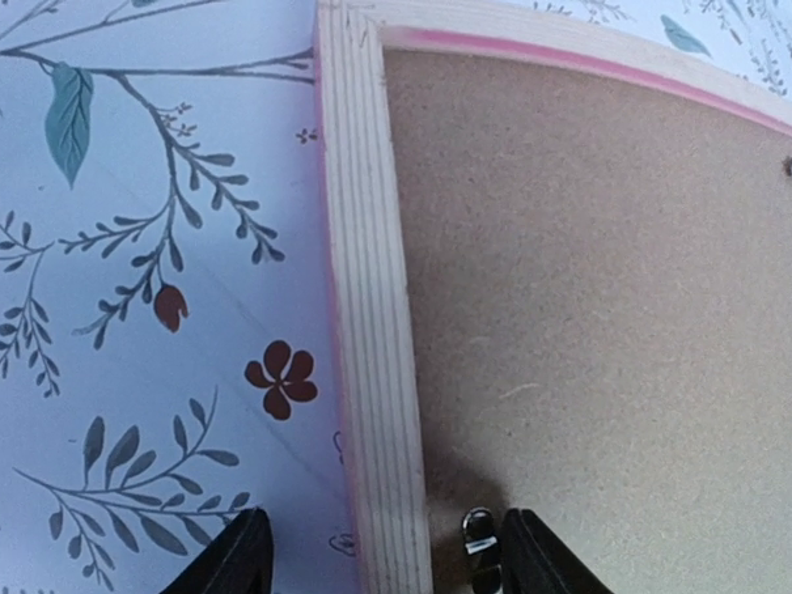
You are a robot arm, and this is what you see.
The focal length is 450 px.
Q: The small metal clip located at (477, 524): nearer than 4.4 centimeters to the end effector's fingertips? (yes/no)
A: Yes
